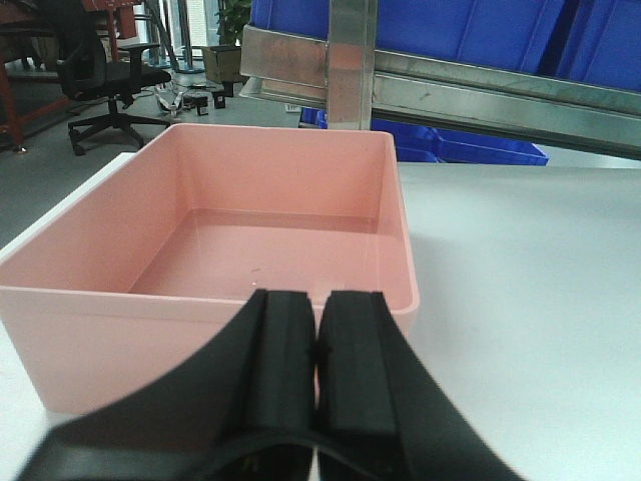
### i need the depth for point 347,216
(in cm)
54.9

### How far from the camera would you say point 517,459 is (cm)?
29.0

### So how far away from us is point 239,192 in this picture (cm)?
55.2

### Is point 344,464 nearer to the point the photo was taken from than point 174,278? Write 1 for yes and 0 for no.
1

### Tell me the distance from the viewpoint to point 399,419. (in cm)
7.1

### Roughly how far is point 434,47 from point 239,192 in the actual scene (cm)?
34.7

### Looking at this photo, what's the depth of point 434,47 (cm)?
68.0

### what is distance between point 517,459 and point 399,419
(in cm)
26.9

